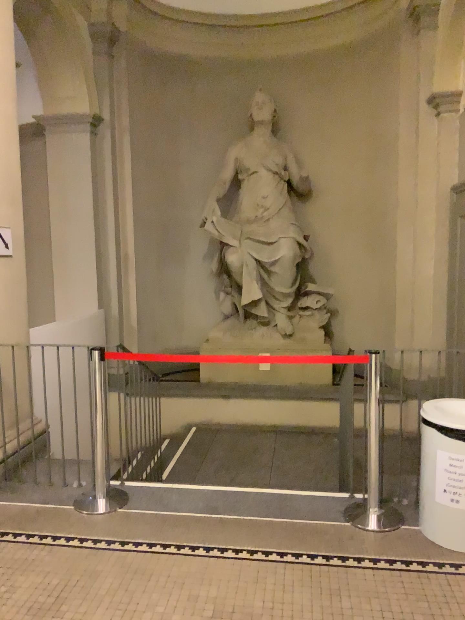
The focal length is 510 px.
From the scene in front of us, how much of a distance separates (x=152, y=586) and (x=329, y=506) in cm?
122

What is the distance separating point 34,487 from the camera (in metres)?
3.48

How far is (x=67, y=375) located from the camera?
355 centimetres

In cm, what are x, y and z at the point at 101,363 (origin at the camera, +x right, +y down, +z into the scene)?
(-84, 39, 333)

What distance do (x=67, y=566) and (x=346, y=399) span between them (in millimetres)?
1914

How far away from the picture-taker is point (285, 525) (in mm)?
3010

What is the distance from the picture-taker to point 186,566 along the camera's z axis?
261 centimetres

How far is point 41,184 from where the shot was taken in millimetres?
4426

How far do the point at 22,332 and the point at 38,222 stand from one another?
3.15 feet

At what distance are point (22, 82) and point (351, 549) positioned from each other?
4.13 m

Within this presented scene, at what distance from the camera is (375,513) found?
10.00 ft

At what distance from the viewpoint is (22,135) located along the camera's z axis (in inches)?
161

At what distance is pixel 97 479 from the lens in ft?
11.1

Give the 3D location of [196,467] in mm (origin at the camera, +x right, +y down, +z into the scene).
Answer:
(-338, 1570, 4910)

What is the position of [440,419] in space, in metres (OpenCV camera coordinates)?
(1.11, 0.62, 2.74)

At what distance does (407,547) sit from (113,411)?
2.06 meters

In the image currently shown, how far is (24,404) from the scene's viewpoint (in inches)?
155
